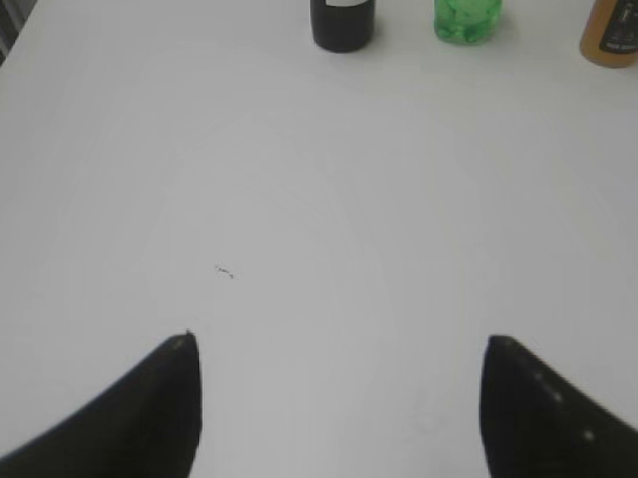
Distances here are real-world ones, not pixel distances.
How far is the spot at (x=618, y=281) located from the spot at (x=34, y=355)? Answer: Approx. 14.0 inches
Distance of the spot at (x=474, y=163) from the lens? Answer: Approx. 16.7 inches
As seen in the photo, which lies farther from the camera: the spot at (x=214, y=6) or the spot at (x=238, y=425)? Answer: The spot at (x=214, y=6)
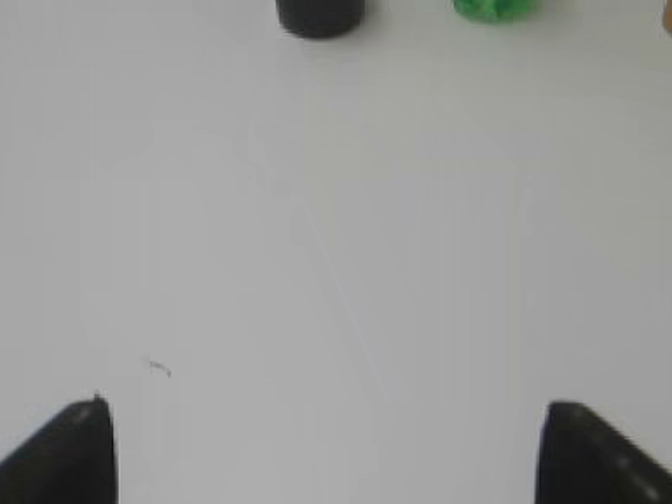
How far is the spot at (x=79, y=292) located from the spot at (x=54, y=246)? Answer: Approx. 1.4 inches
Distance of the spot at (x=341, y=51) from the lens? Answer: Approx. 21.3 inches
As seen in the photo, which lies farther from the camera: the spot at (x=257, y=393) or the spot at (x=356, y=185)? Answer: The spot at (x=356, y=185)
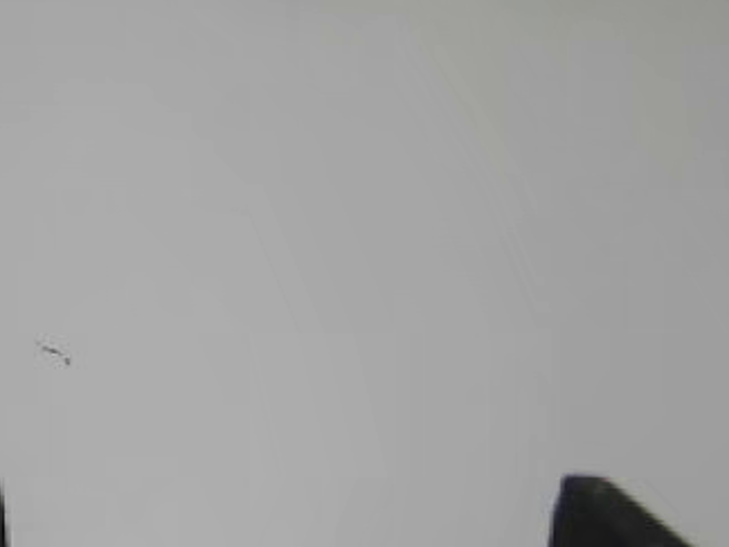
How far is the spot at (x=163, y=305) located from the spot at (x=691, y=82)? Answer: Approx. 9.3 inches
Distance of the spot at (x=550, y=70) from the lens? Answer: Approx. 18.3 inches
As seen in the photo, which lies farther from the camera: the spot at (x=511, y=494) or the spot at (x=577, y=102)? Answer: The spot at (x=577, y=102)
